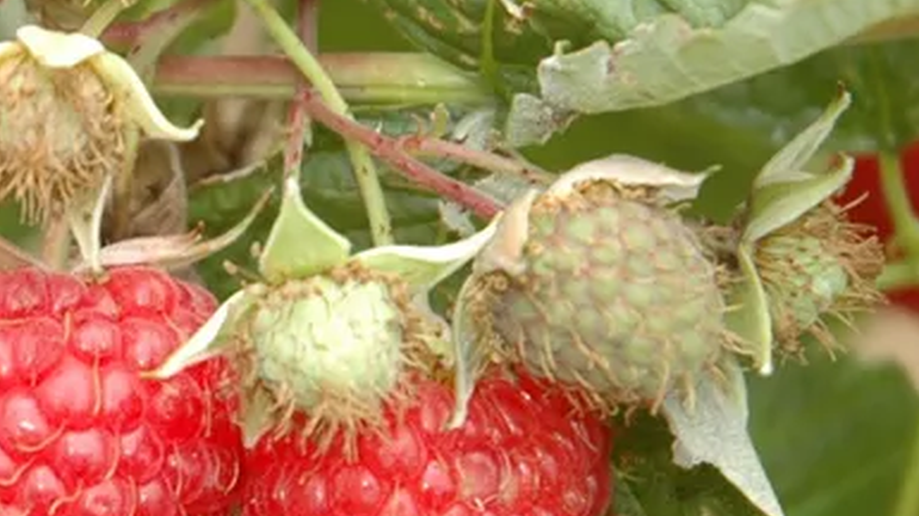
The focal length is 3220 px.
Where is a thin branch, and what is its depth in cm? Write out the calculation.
Pixel: (404, 161)
Opposite edges: (309, 103), (495, 216)
Apparent size = √((495 − 309)² + (216 − 103)²) = 218 px
Physical size ≈ 1.1 cm
Depth = focal length × physical size ÷ apparent size = 3220 × 1.1 ÷ 218 = 16.2 cm
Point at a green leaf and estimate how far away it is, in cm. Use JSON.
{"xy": [855, 493], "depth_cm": 25.5}
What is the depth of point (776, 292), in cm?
16.7
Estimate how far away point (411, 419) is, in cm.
16.6
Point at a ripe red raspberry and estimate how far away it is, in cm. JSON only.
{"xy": [39, 474], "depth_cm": 16.3}
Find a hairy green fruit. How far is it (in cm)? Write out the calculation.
Pixel: (605, 297)
Opposite edges: (478, 268), (724, 323)
Apparent size = √((724 − 478)² + (323 − 268)²) = 252 px
Physical size ≈ 1.2 cm
Depth = focal length × physical size ÷ apparent size = 3220 × 1.2 ÷ 252 = 15.3 cm
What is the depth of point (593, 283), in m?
0.158
